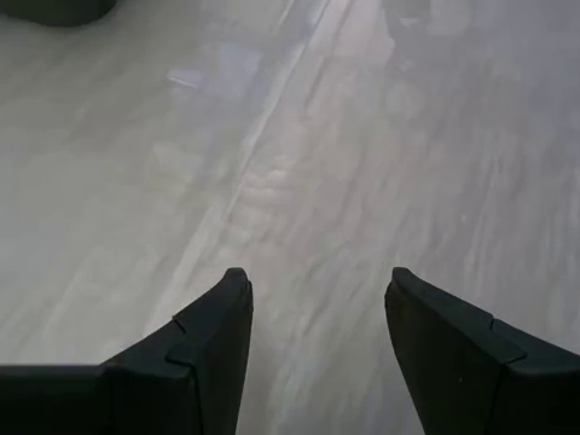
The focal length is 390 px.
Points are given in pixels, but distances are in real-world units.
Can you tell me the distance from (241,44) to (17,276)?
0.490 feet

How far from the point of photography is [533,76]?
21.4 centimetres

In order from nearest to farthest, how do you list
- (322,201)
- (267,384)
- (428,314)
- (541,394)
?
(541,394), (428,314), (267,384), (322,201)

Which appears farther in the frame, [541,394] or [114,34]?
[114,34]

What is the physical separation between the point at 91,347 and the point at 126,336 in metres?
0.011

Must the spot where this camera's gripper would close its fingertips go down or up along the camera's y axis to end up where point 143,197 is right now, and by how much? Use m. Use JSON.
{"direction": "up", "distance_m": 0.028}

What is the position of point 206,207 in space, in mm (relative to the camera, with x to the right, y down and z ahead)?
(-34, -4, 157)

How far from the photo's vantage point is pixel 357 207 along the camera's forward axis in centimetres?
16.3

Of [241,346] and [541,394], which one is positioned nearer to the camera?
[541,394]

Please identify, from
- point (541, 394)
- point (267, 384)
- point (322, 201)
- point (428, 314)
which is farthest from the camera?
point (322, 201)

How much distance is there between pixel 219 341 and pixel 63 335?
0.088 meters

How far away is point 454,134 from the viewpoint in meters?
0.188

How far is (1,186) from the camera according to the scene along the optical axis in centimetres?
15.2

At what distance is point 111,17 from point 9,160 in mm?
98

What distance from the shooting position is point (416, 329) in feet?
0.281

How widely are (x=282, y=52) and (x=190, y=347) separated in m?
0.178

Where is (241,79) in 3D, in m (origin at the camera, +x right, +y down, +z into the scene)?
(-0.024, -0.068, 0.193)

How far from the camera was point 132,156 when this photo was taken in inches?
6.48

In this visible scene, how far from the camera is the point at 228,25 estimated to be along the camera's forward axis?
212mm

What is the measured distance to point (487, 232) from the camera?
0.164 m

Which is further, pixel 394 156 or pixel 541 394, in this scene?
pixel 394 156

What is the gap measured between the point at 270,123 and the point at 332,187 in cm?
4.3

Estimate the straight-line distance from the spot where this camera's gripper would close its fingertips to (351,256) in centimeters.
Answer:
4.6

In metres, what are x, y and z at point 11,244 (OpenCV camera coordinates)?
(-0.103, 0.010, 0.141)

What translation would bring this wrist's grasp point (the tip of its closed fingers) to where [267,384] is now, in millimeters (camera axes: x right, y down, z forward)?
(-15, 35, 18)

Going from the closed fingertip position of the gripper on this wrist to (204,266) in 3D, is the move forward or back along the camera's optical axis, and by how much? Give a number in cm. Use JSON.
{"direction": "forward", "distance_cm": 3.6}

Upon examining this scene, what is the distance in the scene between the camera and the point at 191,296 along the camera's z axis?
139 mm
